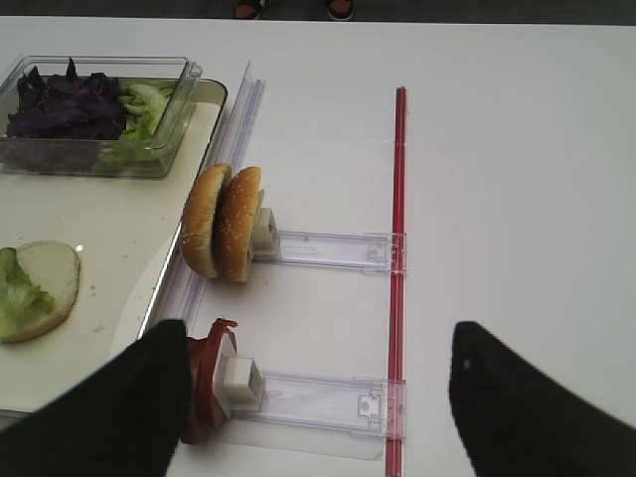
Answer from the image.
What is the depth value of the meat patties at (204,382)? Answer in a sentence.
The distance from the camera to the meat patties at (204,382) is 29.2cm.
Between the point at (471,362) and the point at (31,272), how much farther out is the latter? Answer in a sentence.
The extra depth of the point at (31,272) over the point at (471,362) is 29.4cm.
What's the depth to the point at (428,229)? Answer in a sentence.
In camera coordinates, the point at (428,229) has a depth of 42.7cm.
